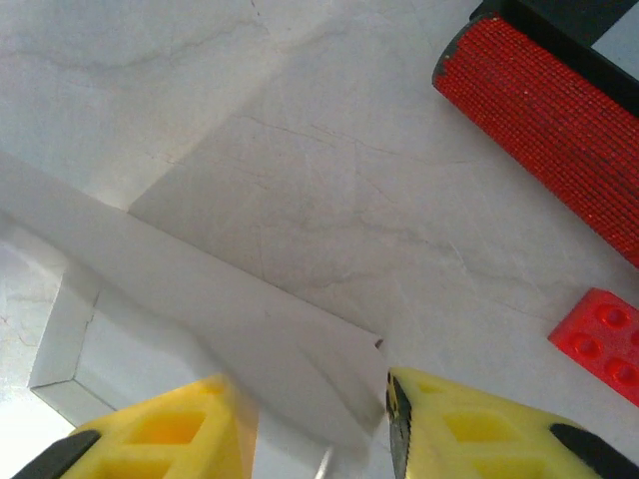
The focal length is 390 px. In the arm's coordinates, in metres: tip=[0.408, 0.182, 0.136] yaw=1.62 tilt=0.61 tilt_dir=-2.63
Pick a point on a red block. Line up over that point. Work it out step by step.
Red block: pixel (597, 334)
Spot straight below the gripper: (389, 323)
Gap right in the picture: about 0.089 m
Gap up in the picture: about 0.000 m
Picture right, in the arm's axes = (cos(yaw), sin(yaw)) = (cos(1.62), sin(1.62)) = (-0.049, 0.999)
Picture up, in the arm's axes = (-sin(yaw), cos(yaw)) = (-0.999, -0.049)
Move = gap right * picture right + gap up * picture up = 0.089 * (-0.049, 0.999) + 0.000 * (-0.999, -0.049) = (-0.004, 0.089) m
New position = tip + move = (0.408, 0.182) + (-0.004, 0.089) = (0.404, 0.271) m
Distance to move = sqrt((-0.004)^2 + 0.089^2) = 0.089 m
Lined up before moving (within 0.02 m)? 0.089 >= 0.02, so no
